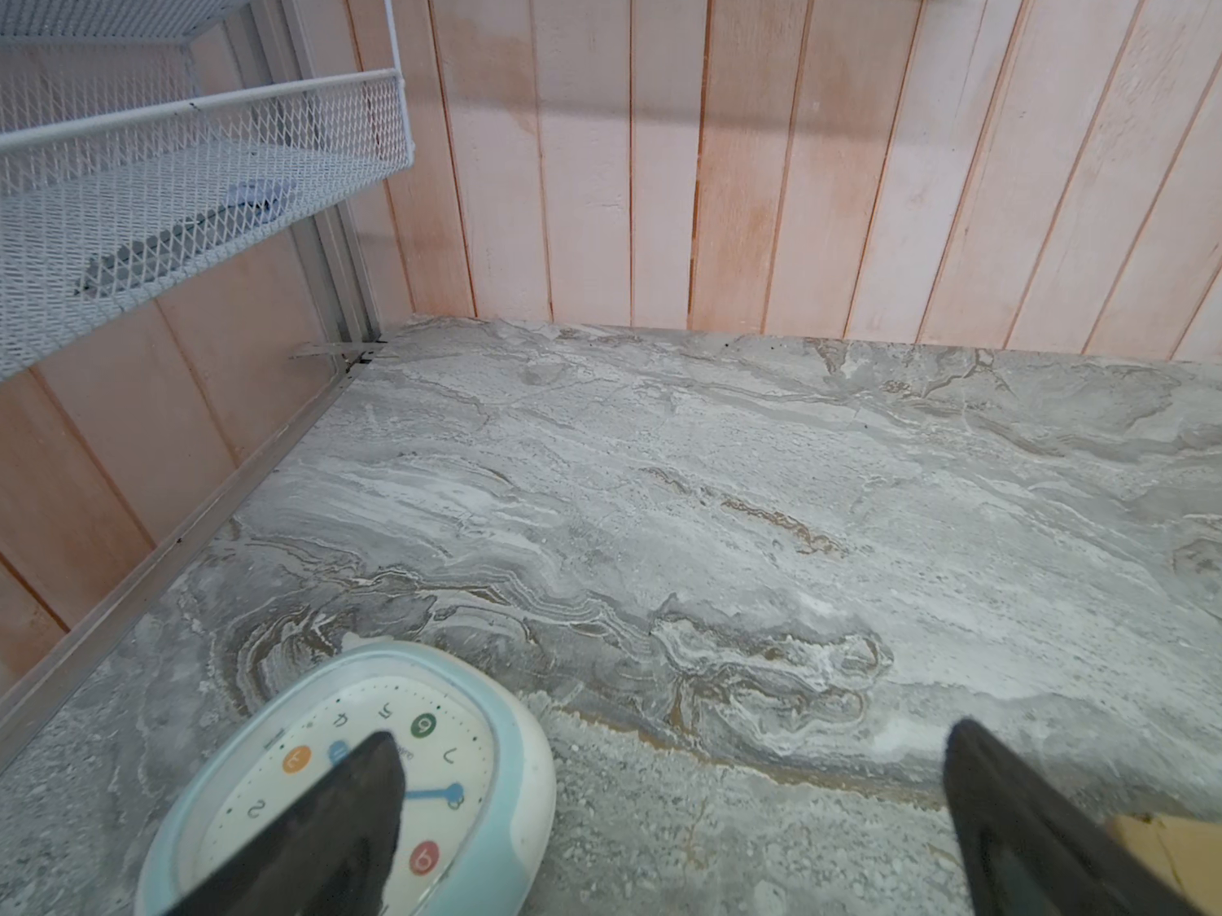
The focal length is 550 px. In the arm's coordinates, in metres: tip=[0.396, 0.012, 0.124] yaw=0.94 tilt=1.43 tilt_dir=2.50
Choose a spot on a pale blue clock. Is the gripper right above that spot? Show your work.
Pale blue clock: at (448, 751)
Where the gripper would land: below the picture
Offset right in the picture ≈ -0.064 m
Offset up in the picture ≈ 0.040 m
Picture right, in the arm's axes = (cos(yaw), sin(yaw)) = (cos(0.94), sin(0.94)) = (0.590, 0.808)
Picture up, in the arm's axes = (-sin(yaw), cos(yaw)) = (-0.808, 0.590)
Move = offset right · picture right + offset up · picture up = -0.064 · (0.590, 0.808) + 0.040 · (-0.808, 0.590) = (-0.070, -0.028) m
New position = tip + move = (0.396, 0.012) + (-0.070, -0.028) = (0.326, -0.016) m
Distance to move = √((-0.070)² + (-0.028)²) = 0.075 m
Lined up (within 0.02 m)? 0.075 ≥ 0.02, so no
